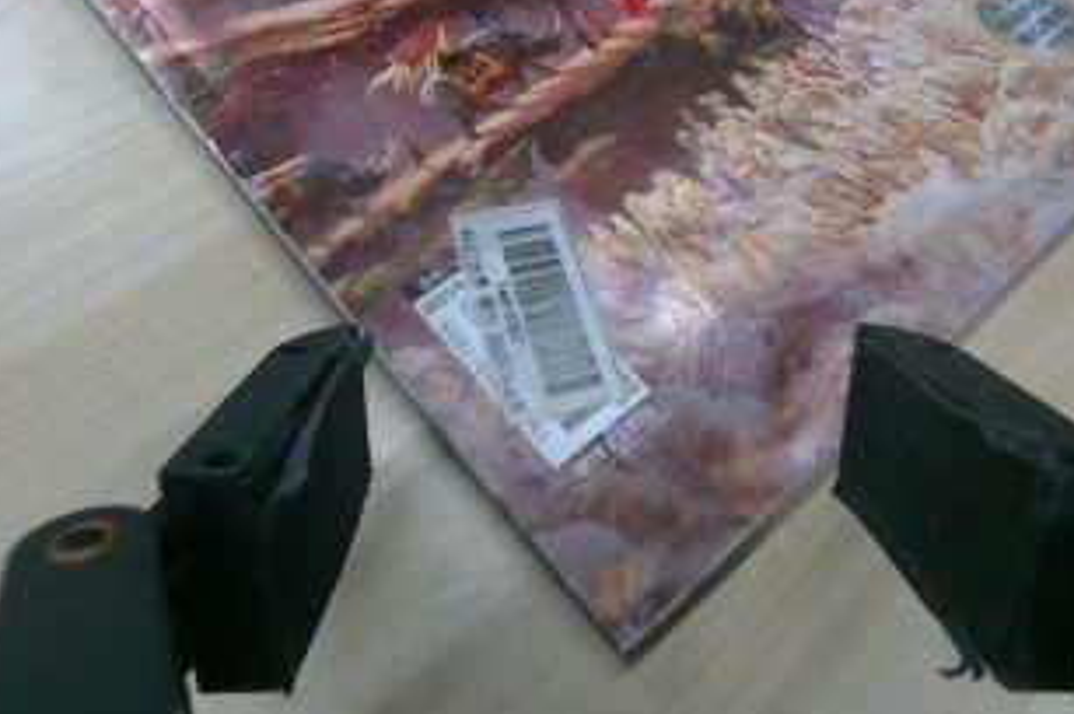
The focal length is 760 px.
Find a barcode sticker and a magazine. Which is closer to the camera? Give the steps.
Barcode sticker: at (554, 372), depth ≈ 11.9 cm
Magazine: at (631, 134), depth ≈ 14.5 cm
Depths: 11.9 < 14.5
Answer: barcode sticker
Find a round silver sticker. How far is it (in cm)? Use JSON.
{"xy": [1033, 19], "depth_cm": 17.0}
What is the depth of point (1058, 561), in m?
0.064
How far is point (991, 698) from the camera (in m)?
0.105
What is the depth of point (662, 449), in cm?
11.4
